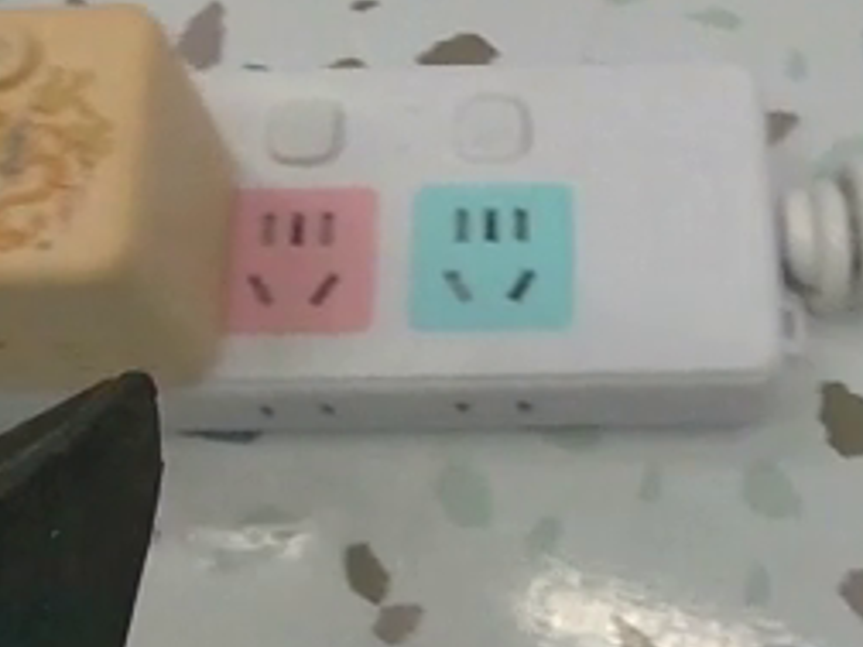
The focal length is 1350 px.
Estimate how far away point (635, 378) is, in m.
0.274
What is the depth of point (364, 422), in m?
0.295
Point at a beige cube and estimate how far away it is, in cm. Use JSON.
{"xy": [32, 176], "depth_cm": 22.9}
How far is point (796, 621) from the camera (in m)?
0.282
